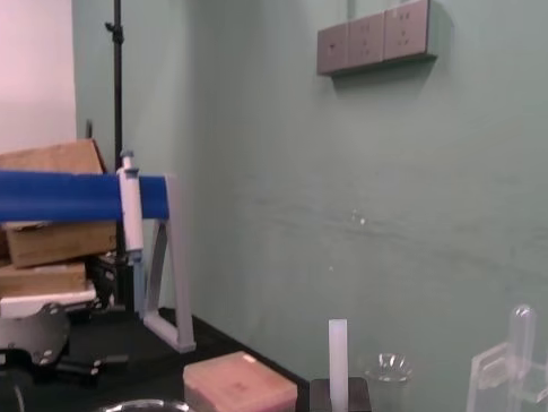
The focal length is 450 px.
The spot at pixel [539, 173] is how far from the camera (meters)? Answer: Close to 0.604 m.
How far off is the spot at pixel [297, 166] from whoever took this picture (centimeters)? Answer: Close to 103.4 cm.
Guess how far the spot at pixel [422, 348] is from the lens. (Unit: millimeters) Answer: The spot at pixel [422, 348] sits about 767 mm away.
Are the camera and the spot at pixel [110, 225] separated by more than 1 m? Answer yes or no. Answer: yes
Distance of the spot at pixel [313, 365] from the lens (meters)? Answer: The camera is 1.011 m from the spot at pixel [313, 365].
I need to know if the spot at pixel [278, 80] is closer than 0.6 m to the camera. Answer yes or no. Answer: no
